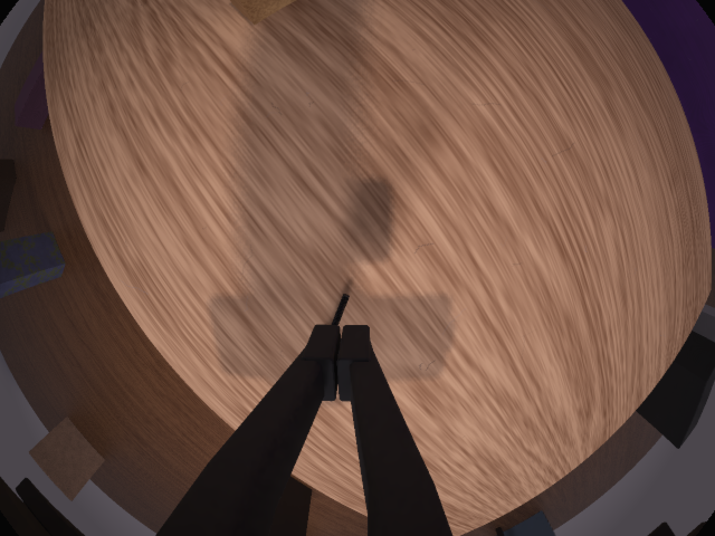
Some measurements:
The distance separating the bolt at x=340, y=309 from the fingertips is 2.8 centimetres.
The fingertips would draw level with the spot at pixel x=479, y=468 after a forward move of 3.4 centimetres.
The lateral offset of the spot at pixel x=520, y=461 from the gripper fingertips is 16.6 centimetres to the right.
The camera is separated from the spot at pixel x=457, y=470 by 17.8 centimetres.
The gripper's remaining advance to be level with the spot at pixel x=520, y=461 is 3.6 centimetres.
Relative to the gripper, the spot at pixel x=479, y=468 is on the right.
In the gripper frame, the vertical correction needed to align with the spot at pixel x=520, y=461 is 16.8 centimetres down.
